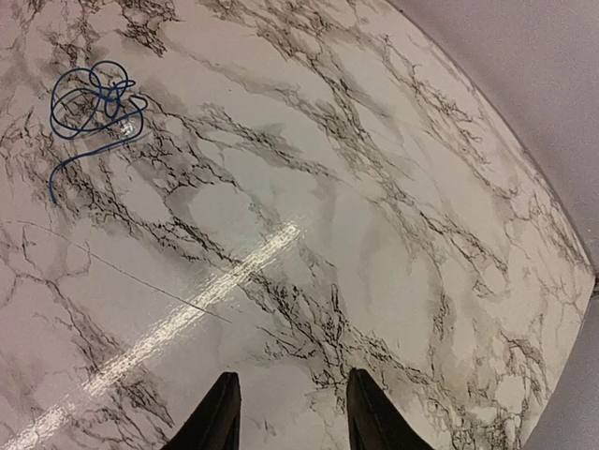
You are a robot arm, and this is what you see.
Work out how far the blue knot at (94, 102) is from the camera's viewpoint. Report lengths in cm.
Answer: 23.1 cm.
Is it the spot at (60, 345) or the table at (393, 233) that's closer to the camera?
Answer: The spot at (60, 345).
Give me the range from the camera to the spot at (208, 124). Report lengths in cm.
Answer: 25.0 cm.
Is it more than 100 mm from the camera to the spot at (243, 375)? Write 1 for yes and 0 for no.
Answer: 1
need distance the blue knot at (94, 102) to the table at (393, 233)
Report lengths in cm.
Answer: 28.2 cm.
